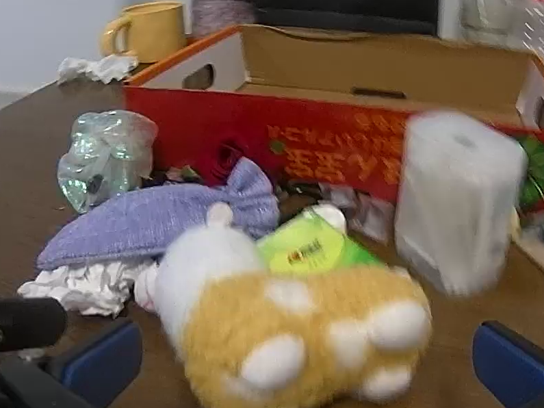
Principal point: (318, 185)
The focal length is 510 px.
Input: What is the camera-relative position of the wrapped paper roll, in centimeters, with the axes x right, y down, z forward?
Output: (7.4, 0.1, 25.4)
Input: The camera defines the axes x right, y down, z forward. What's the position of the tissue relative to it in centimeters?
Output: (-11.8, 4.3, 24.1)
